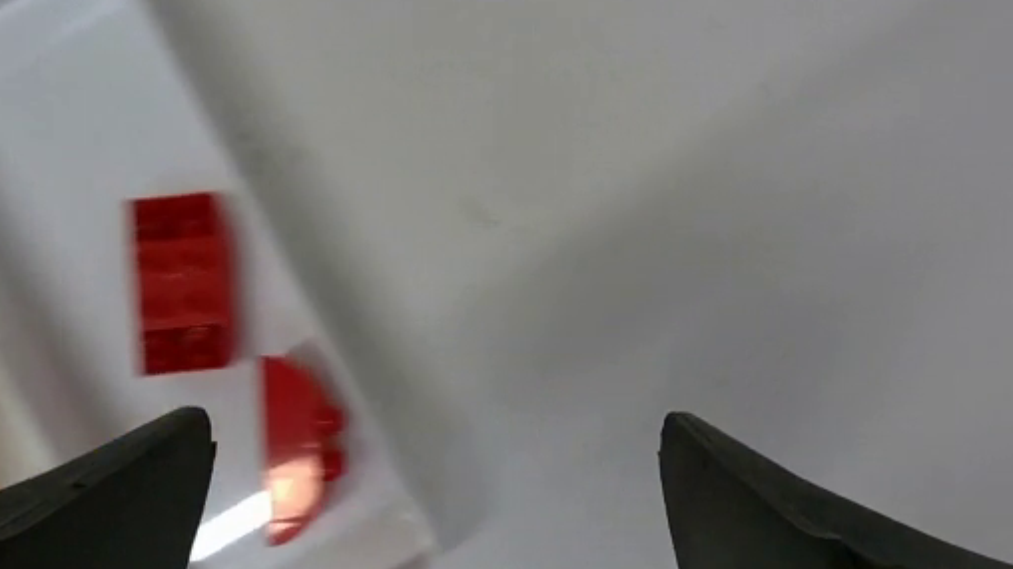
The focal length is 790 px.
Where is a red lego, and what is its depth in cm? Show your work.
Location: (190, 328)
Opposite edges: (180, 197), (191, 370)
Size in the image = √((191 - 180)² + (370 - 197)²) = 173 px
Real size ≈ 6.2 cm
Depth = focal length × real size / size in the image = 790 × 6.2 / 173 = 28.3 cm
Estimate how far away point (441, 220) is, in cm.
29.7
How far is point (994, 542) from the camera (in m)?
0.290
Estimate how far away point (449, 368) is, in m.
0.293
